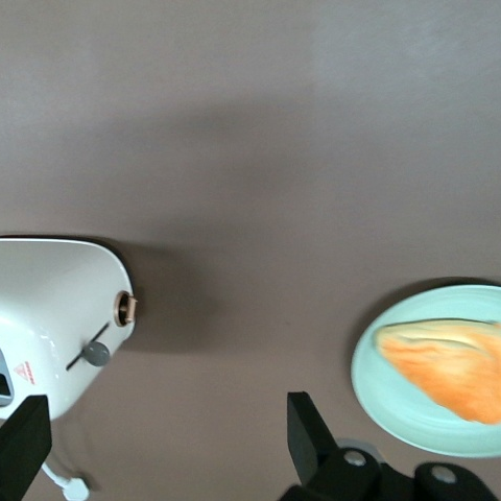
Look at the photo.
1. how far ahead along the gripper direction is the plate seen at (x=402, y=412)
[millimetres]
around 256 millimetres
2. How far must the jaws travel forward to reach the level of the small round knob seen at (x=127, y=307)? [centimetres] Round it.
around 28 centimetres
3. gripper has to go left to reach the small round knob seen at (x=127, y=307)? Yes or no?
yes
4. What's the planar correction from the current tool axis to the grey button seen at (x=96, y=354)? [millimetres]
82 millimetres left / 64 millimetres down
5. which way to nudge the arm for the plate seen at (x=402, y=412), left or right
right
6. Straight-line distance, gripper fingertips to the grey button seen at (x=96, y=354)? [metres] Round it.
around 0.22 metres
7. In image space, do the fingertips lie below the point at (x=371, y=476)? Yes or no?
no
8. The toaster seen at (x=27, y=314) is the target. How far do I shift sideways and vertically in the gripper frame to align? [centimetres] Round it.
13 centimetres left / 2 centimetres down
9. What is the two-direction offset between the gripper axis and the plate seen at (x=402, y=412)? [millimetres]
228 millimetres right / 153 millimetres down
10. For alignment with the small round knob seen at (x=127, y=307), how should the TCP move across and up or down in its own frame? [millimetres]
67 millimetres left / 42 millimetres down
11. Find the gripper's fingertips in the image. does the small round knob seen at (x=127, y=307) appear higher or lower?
higher
